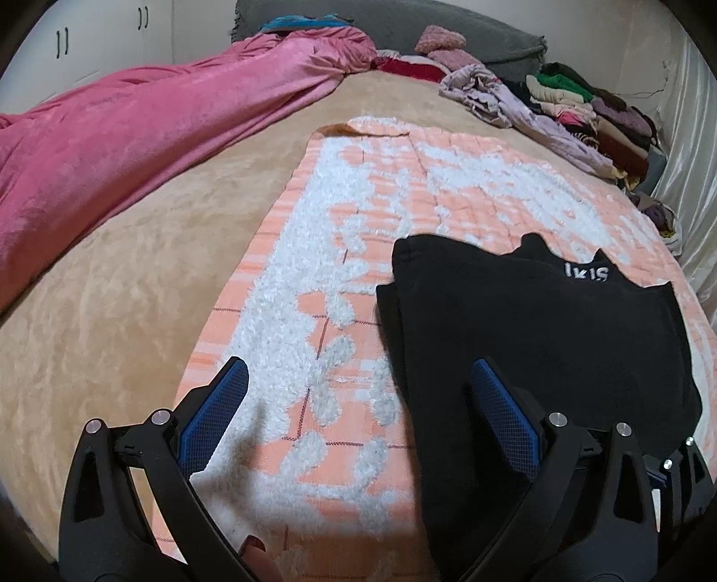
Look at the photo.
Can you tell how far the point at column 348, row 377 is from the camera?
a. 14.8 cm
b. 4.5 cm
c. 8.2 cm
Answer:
a.
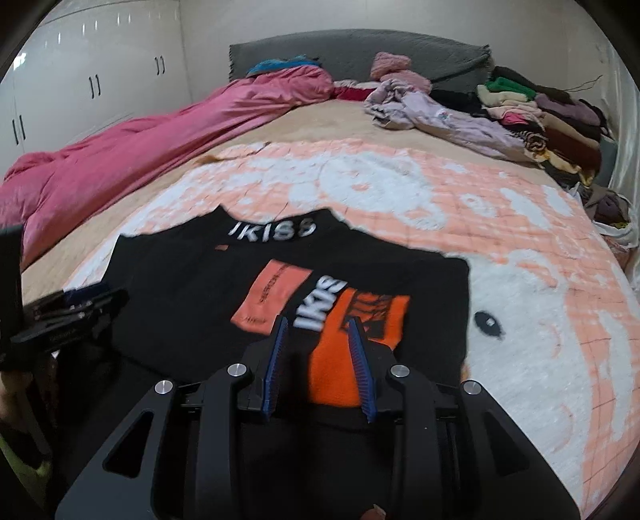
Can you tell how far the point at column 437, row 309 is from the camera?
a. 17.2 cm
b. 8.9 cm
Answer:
a.
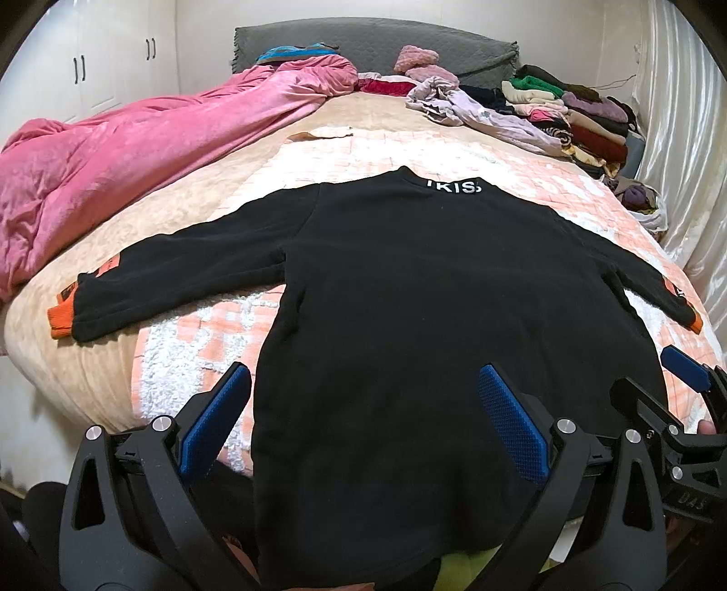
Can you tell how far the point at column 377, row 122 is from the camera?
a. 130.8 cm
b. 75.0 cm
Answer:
b.
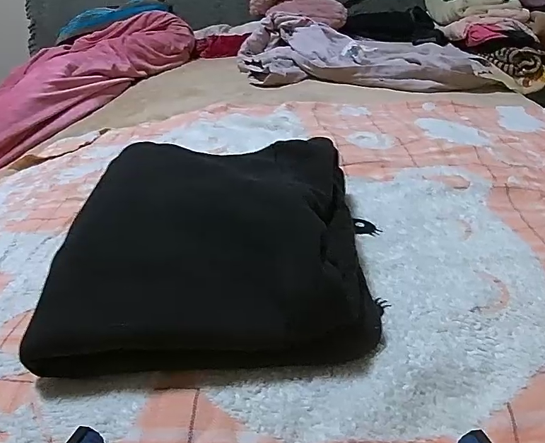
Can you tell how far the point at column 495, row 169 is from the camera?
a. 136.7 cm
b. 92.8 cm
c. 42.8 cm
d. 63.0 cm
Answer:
c.
